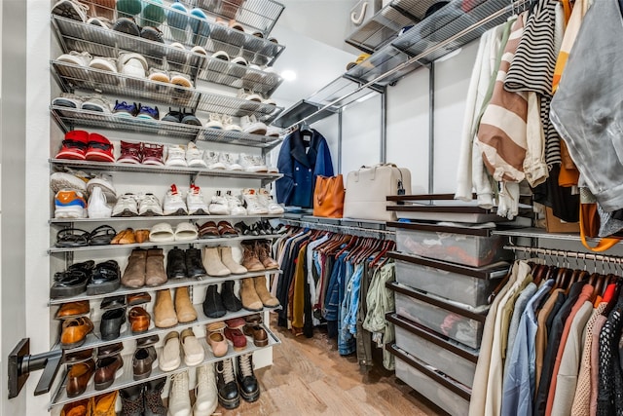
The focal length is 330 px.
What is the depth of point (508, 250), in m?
1.35
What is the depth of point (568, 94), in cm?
79.2
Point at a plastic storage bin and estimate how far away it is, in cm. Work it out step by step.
Location: (451, 244)
Endpoints: (387, 225), (511, 252)
Span in the image = √((511 - 387)² + (252 - 225)²) = 127 px
Actual span ≈ 50.6 cm
Distance from the camera = focal length · actual span / span in the image = 330 · 50.6 / 127 = 131.5 cm
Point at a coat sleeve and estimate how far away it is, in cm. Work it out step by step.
Location: (287, 173)
Endpoints: (284, 203), (288, 135)
Span in the image = √((288 - 284)² + (203 - 135)²) = 68 px
Actual span ≈ 50.1 cm
Distance from the camera = focal length · actual span / span in the image = 330 · 50.1 / 68 = 243.1 cm
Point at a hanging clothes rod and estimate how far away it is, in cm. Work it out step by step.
Location: (342, 229)
Endpoints: (279, 220), (394, 236)
Span in the image = √((394 - 279)² + (236 - 220)²) = 116 px
Actual span ≈ 74.8 cm
Distance from the camera = focal length · actual span / span in the image = 330 · 74.8 / 116 = 212.8 cm
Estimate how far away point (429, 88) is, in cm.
180.2
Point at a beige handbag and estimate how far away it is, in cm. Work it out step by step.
Location: (375, 191)
Endpoints: (344, 212), (407, 169)
Span in the image = √((407 - 344)² + (212 - 169)²) = 76 px
Actual span ≈ 40.2 cm
Distance from the camera = focal length · actual span / span in the image = 330 · 40.2 / 76 = 174.6 cm
